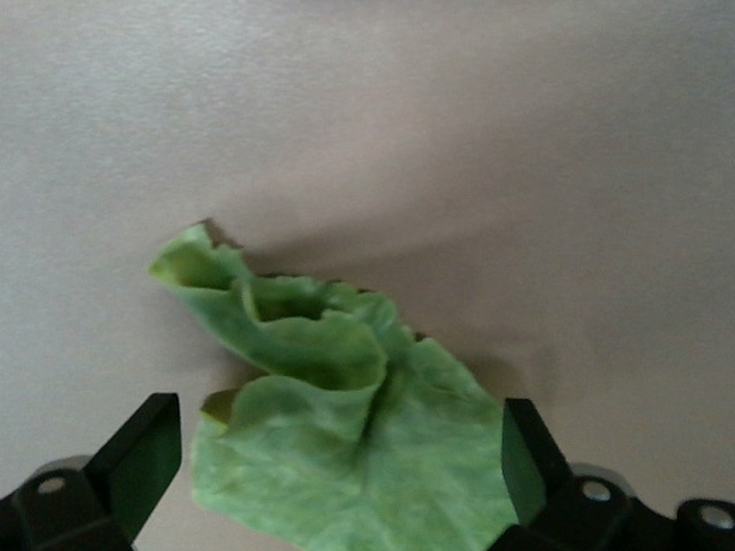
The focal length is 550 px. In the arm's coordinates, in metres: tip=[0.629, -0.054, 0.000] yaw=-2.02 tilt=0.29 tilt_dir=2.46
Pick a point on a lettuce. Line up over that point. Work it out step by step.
Lettuce: pixel (330, 424)
Where the gripper would land: (342, 425)
Gap right in the picture ≈ -0.001 m
Gap up in the picture ≈ 0.013 m
Picture right, in the arm's axes = (cos(yaw), sin(yaw)) = (cos(-2.02), sin(-2.02)) = (-0.434, -0.901)
Picture up, in the arm's axes = (-sin(yaw), cos(yaw)) = (0.901, -0.434)
Move = gap right × picture right + gap up × picture up = -0.001 × (-0.434, -0.901) + 0.013 × (0.901, -0.434) = (0.012, -0.005) m
Goal = tip + move = (0.629, -0.054) + (0.012, -0.005) = (0.641, -0.059) m
Distance to move = √(0.012² + (-0.005)²) = 0.013 m
Lined up to begin with (within 0.02 m)? 0.013 < 0.02, so yes
